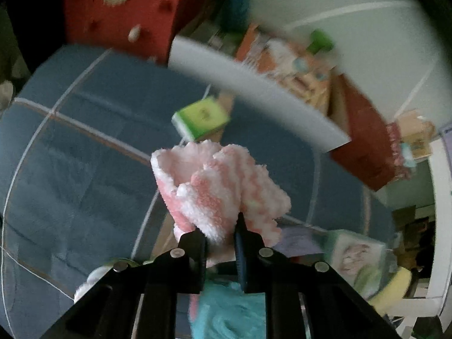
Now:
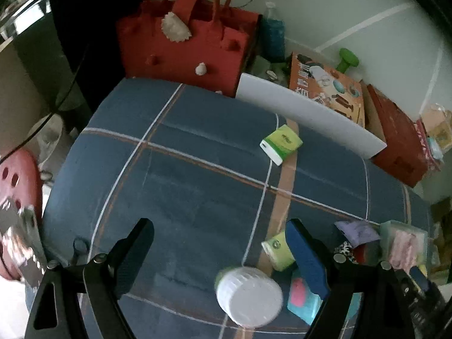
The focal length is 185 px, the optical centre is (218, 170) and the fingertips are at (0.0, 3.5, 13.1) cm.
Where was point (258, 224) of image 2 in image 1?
[153, 213]
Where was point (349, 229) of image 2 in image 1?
[278, 237]
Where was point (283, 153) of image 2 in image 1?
[197, 130]
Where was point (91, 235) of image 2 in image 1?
[3, 210]
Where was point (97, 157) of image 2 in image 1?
[15, 129]
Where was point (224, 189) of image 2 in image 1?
[116, 168]
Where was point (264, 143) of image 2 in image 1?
[176, 118]
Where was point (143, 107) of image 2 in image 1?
[65, 75]
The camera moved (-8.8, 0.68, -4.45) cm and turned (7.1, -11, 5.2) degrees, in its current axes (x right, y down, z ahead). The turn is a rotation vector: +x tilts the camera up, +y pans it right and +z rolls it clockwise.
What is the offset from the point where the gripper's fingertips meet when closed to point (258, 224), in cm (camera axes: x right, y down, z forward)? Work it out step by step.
Match in image 1: (153, 213)
Lens distortion: too large to triangulate
Depth by eye: about 24.7 cm
Right of the camera: about 5.7 cm
Down from the camera: about 7.5 cm
From the fingertips = (right, down, depth) - fingertips = (5.7, 7.5, 24.7) - (0.0, 3.5, 13.1) = (5.7, 4.0, 11.6) cm
Between the fingers? no
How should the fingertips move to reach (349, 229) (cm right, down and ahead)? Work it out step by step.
Match in image 1: (278, 237)
Lens distortion: too large to triangulate
Depth by eye: about 23.1 cm
Right of the camera: about 21.1 cm
Down from the camera: about 9.4 cm
From the fingertips = (right, down, depth) - fingertips = (21.1, 9.4, 23.1) - (0.0, 3.5, 13.1) = (21.1, 5.9, 10.0) cm
Between the fingers? no
